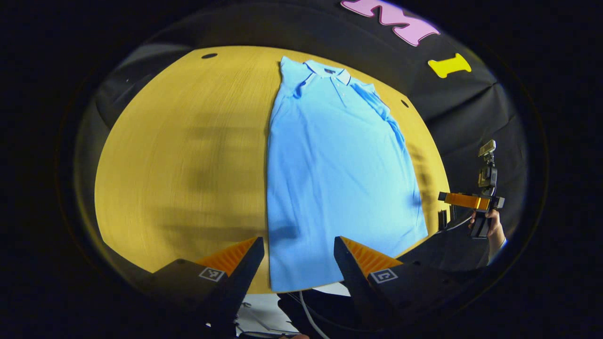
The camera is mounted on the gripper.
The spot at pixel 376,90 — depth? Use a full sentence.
The z-distance from the camera to the spot at pixel 376,90 is 18.1 inches.
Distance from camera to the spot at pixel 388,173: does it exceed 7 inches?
Yep.
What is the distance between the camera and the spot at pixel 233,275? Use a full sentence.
The z-distance from the camera to the spot at pixel 233,275 is 2.6 inches.
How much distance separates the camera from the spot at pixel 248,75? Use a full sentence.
The distance between the camera and the spot at pixel 248,75 comes out to 10.8 inches.
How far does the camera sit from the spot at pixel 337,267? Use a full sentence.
The distance from the camera to the spot at pixel 337,267 is 6.8 inches.
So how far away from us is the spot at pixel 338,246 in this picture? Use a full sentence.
Measured from the camera, the spot at pixel 338,246 is 5.1 inches away.
